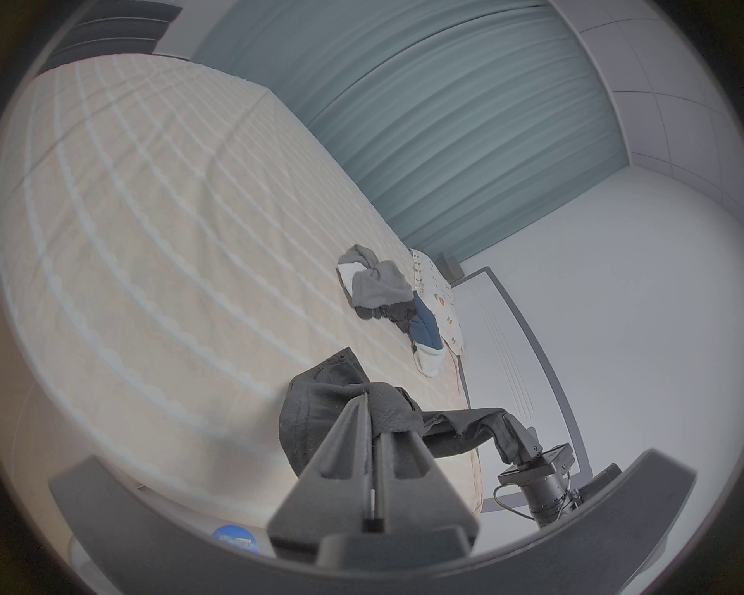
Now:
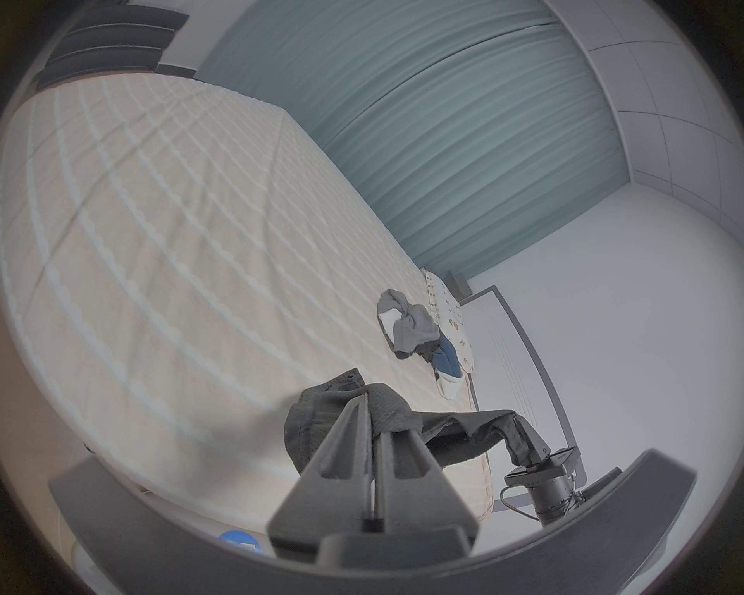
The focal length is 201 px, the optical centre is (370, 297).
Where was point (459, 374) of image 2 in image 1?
[440, 346]
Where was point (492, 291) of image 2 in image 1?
[485, 272]
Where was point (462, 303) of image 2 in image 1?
[453, 285]
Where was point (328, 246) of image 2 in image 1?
[285, 194]
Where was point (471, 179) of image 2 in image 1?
[460, 155]
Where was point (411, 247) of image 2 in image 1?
[400, 227]
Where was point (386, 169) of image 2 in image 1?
[372, 146]
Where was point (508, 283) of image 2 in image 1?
[502, 264]
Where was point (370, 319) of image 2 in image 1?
[325, 268]
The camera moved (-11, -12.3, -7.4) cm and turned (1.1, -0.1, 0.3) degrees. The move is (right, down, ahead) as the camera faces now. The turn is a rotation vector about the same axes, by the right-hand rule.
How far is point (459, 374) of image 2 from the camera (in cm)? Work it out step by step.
Match in image 1: (440, 346)
Lens distortion: too large to triangulate
Depth ≈ 70.9 cm
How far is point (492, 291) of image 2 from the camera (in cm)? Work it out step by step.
Match in image 1: (485, 272)
Lens distortion: too large to triangulate
Depth ≈ 149.5 cm
